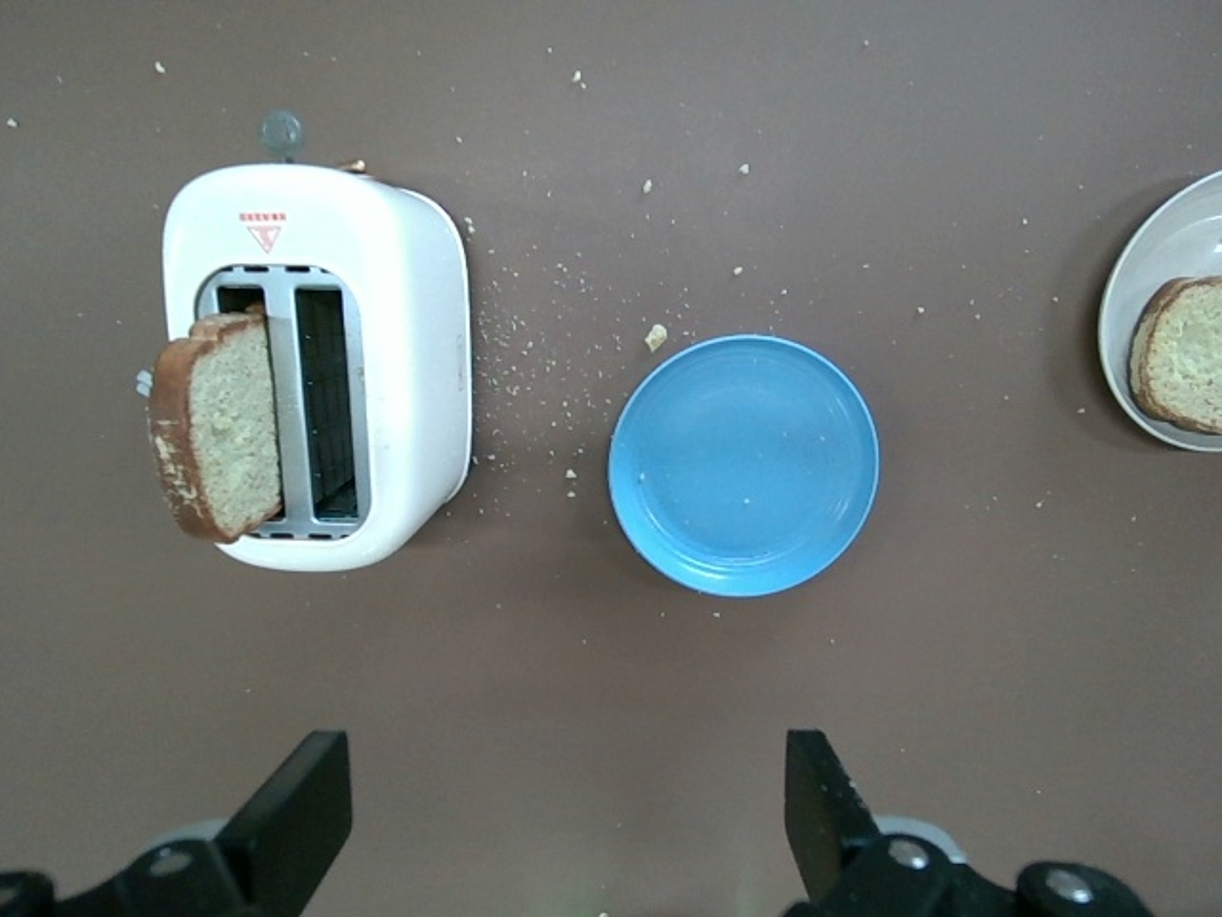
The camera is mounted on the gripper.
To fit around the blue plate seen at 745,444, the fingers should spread 20 centimetres.
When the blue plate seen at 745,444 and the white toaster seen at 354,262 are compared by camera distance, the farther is the blue plate.
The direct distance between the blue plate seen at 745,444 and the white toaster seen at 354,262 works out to 30 centimetres.
